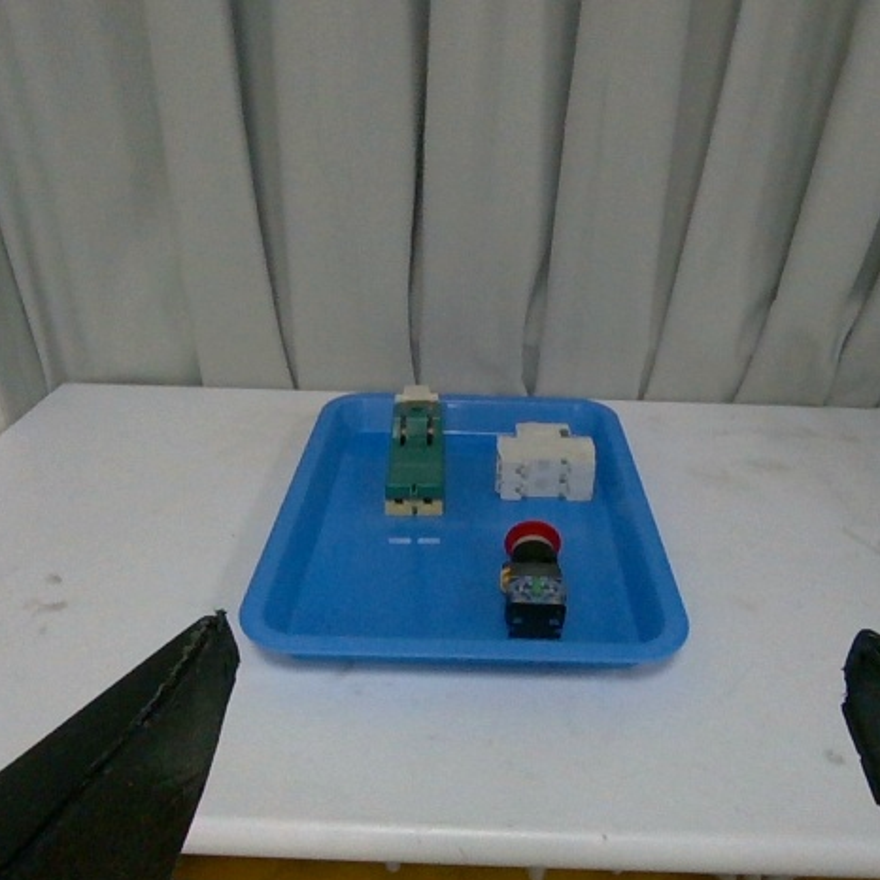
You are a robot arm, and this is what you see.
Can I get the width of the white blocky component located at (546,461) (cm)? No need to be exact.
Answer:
~7 cm
